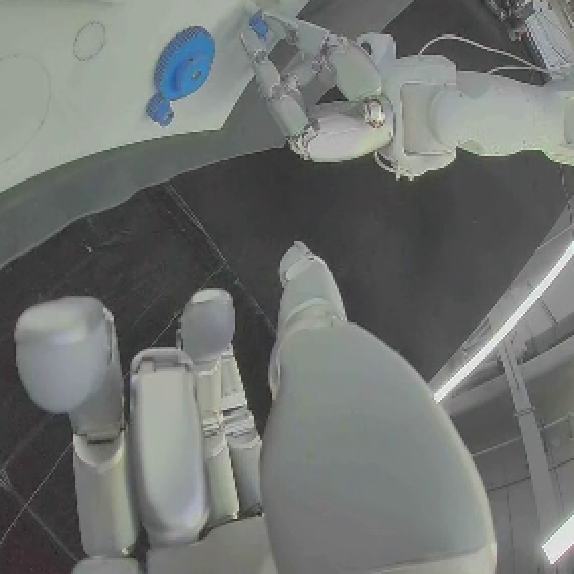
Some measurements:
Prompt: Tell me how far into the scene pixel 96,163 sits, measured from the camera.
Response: Approximately 22.7 centimeters.

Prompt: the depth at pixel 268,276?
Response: 94.6 centimeters or so.

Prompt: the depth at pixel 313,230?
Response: Roughly 88.4 centimeters from the viewpoint.

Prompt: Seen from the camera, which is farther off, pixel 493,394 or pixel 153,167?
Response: Looks like pixel 493,394.

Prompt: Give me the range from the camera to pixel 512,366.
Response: That's 218.9 centimeters.

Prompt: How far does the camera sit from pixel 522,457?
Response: The camera is 168.0 centimeters from pixel 522,457.

